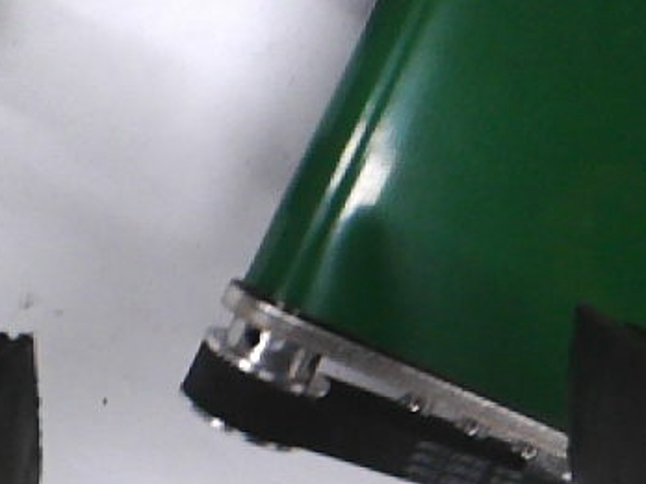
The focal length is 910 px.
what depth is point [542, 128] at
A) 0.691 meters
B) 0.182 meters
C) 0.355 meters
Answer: B
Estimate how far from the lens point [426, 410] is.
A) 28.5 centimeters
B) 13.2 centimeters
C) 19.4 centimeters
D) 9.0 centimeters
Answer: C
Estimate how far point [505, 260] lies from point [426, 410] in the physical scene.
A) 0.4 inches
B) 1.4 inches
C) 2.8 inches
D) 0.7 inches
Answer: B
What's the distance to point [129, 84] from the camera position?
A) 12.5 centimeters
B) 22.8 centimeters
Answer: B
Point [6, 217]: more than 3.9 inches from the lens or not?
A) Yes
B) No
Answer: A
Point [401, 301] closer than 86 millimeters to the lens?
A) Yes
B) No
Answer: B
